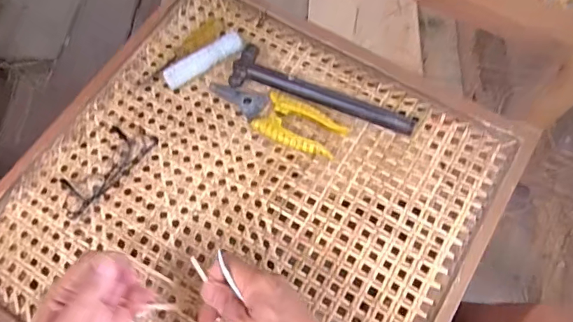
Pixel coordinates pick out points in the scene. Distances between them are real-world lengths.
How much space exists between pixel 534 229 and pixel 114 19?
117.1 cm

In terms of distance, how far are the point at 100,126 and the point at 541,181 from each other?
0.869m

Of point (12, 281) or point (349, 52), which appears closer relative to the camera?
point (12, 281)

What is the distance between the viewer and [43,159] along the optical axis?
511 millimetres

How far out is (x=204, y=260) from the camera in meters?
0.465

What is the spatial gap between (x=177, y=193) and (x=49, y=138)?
17.1 cm

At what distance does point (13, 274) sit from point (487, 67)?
111.4 centimetres

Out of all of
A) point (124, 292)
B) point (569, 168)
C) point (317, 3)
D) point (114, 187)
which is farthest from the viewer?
point (317, 3)

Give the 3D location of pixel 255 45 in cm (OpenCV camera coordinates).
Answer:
(-3.9, -14.7, 57.2)

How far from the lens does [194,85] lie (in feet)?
1.798

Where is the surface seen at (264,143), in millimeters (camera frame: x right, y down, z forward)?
(-25, -20, 514)

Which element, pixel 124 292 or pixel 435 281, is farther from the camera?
pixel 435 281

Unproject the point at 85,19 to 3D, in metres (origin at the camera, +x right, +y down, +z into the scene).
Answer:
(-0.557, -0.393, 1.243)

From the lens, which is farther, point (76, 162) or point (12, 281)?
point (76, 162)

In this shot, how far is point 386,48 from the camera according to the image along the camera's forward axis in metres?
1.137

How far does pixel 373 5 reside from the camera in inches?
46.47

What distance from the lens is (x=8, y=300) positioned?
45.3 centimetres

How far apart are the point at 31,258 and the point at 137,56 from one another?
266mm

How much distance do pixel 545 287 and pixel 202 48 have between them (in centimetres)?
79.0

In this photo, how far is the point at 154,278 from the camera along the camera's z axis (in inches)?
17.96

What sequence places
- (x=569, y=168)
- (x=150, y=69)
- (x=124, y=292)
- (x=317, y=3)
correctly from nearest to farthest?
1. (x=124, y=292)
2. (x=150, y=69)
3. (x=569, y=168)
4. (x=317, y=3)

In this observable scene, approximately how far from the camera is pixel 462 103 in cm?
108.1

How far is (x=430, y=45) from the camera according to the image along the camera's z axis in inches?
46.35
